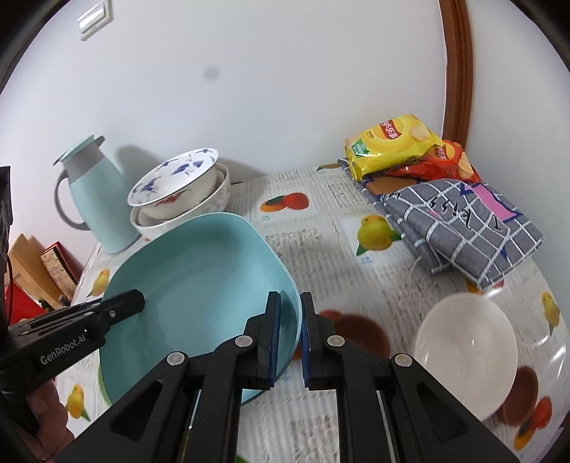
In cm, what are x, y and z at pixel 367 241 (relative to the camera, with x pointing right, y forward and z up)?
(10.8, 29.1, 0.2)

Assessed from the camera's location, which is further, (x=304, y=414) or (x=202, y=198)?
(x=202, y=198)

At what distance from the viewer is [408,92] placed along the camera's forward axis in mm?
374

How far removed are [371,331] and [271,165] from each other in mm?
394

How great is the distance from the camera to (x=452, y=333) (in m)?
0.166

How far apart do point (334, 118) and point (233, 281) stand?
414 millimetres

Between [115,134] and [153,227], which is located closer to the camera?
[153,227]

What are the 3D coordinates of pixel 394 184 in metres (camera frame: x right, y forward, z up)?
(0.194, 0.363, 0.109)

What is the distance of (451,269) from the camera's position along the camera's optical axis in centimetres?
22.8

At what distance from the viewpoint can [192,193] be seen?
29.7 centimetres

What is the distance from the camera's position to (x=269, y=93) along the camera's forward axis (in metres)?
0.354

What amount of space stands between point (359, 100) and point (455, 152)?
0.751 feet

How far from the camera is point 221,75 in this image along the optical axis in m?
0.309

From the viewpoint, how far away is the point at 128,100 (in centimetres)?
28.3

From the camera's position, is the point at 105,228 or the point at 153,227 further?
the point at 105,228

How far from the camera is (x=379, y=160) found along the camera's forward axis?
338 mm

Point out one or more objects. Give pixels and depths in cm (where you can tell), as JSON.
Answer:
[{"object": "folded grey checked cloth", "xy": [460, 228]}, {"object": "red snack bag", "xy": [441, 164], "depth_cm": 32.1}, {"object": "yellow snack bag", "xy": [392, 146], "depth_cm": 32.6}, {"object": "plain white bowl", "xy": [466, 359]}]

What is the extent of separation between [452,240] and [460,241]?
10 millimetres
